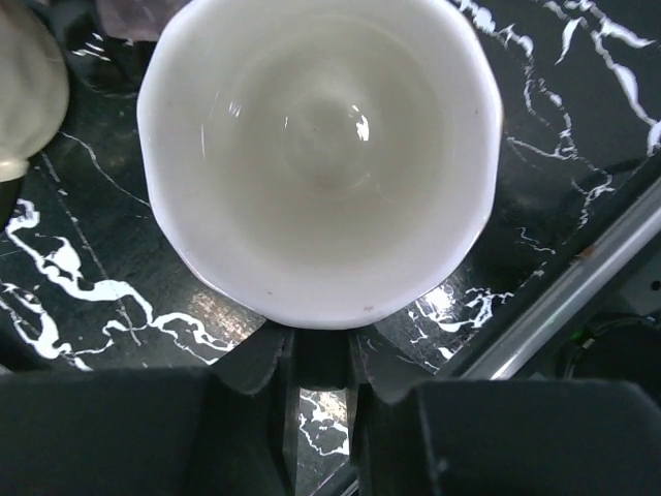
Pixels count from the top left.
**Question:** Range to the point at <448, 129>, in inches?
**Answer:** 3.8 inches, roughly.

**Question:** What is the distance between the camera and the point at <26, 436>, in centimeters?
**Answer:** Somewhere near 3.0 centimeters.

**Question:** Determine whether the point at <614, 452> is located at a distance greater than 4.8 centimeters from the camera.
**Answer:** No

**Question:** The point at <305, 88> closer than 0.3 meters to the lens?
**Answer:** Yes

